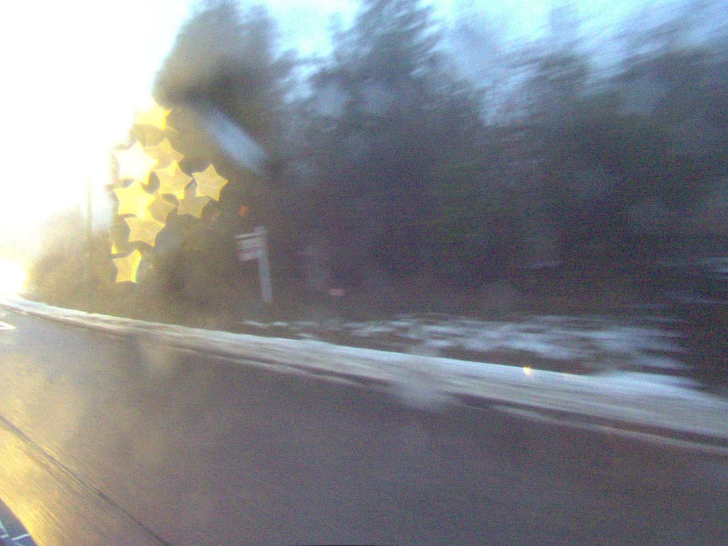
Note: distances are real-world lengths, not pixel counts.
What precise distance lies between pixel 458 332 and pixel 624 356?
8.21 feet

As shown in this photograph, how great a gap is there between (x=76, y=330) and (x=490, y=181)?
13062mm

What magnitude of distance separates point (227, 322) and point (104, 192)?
762 centimetres

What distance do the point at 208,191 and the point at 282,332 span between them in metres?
4.54

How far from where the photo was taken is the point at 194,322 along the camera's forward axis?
1297 centimetres

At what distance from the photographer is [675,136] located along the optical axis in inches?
207

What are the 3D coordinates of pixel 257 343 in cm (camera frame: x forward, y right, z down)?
(946, -224, 145)

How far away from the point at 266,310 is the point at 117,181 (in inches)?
320

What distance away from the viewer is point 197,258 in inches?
515

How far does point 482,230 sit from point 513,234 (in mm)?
547

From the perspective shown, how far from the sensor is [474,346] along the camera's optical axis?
745cm

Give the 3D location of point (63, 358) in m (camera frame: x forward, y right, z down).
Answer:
(8.60, -5.86, 1.63)

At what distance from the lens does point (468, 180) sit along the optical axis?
27.5 ft

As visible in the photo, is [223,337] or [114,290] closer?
[223,337]

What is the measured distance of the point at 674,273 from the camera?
6.74 meters

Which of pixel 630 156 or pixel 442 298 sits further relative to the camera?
pixel 442 298

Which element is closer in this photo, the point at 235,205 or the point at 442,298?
the point at 442,298

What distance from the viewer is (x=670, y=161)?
5.22m

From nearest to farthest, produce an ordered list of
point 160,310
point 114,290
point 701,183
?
point 701,183, point 160,310, point 114,290

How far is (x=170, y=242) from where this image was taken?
13.3 m

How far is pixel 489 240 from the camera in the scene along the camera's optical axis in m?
8.55

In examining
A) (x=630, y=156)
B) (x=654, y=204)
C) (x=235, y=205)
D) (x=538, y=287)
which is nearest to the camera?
(x=630, y=156)

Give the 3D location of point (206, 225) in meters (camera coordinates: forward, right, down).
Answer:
(13.16, -4.65, -1.36)
